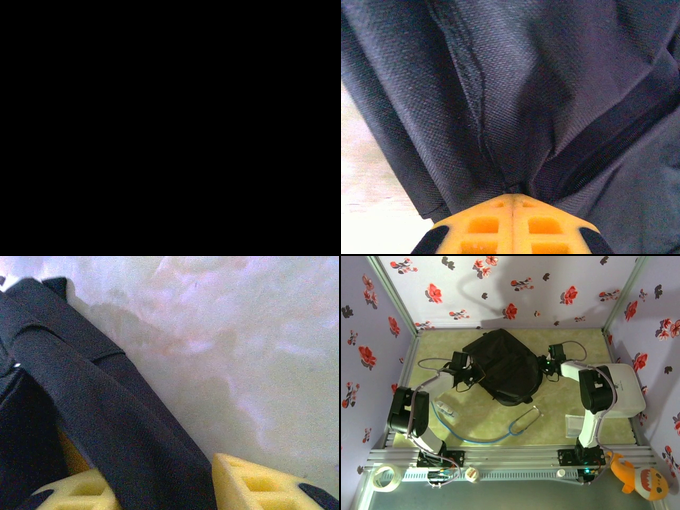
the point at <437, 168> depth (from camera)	10cm
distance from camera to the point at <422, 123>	9cm
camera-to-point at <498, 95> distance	10cm
